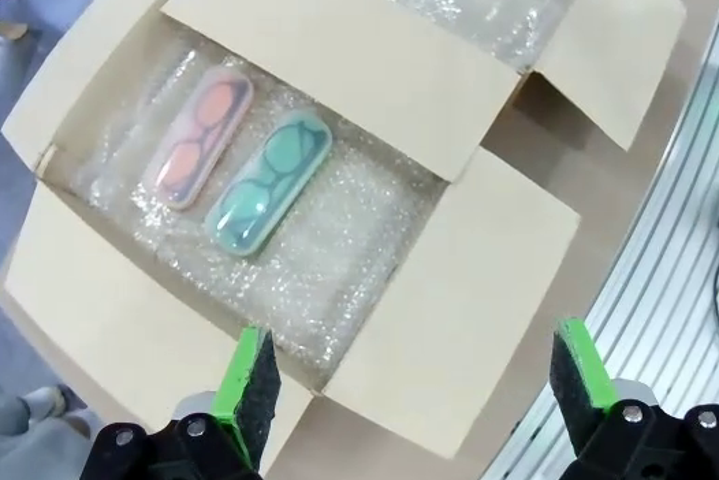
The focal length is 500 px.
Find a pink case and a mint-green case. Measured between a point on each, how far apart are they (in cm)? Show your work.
Pink case: at (205, 125), depth ≈ 51.8 cm
Mint-green case: at (257, 200), depth ≈ 46.8 cm
Difference in the image plane ≈ 11.5 cm
Depth difference = 51.8 − 46.8 = 5.0 cm
Distance = √(difference in the image plane² + depth difference²) = √(11.5² + 5.0²) = 12.5 cm
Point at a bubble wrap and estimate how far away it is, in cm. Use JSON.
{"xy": [312, 286], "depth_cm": 48.7}
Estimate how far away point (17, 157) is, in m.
1.380
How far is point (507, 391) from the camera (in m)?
0.470
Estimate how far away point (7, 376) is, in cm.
120.8
